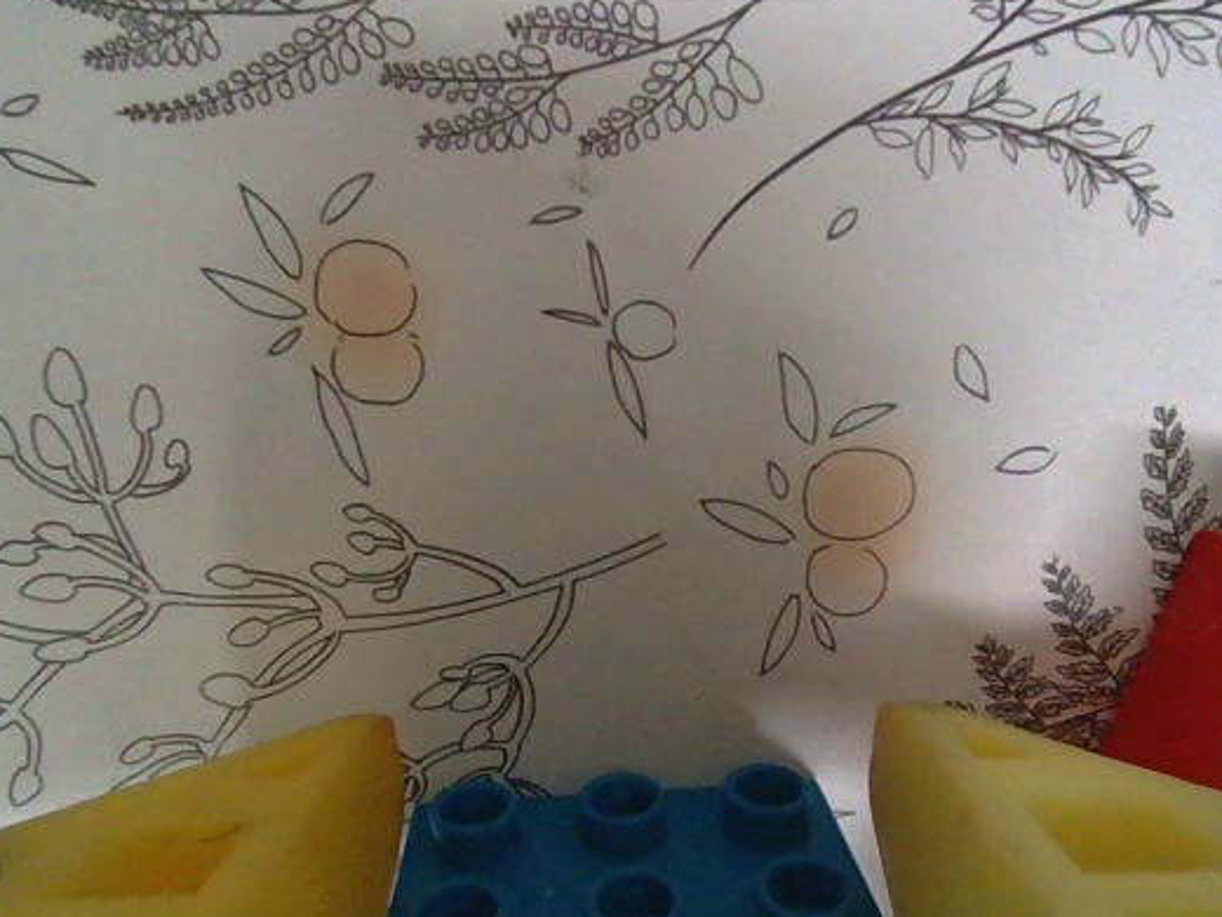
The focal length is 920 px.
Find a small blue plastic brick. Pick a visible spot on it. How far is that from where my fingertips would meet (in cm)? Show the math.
Where the fingertips would meet: pixel (636, 755), depth ≈ 9.4 cm
Small blue plastic brick: pixel (729, 882), depth ≈ 9.0 cm
Forward = object depth - fingertip depth = 9.0 - 9.4 = -0.4 cm
Right of the fingertips ≈ 0.9 cm
Down from the fingertips ≈ 1.1 cm
Distance = √(forward² + right² + down²) = √((-0.4)² + 0.9² + 1.1²) = 1.5 cm
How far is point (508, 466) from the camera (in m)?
0.099
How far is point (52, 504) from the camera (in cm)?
9.7
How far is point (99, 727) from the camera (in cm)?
10.2
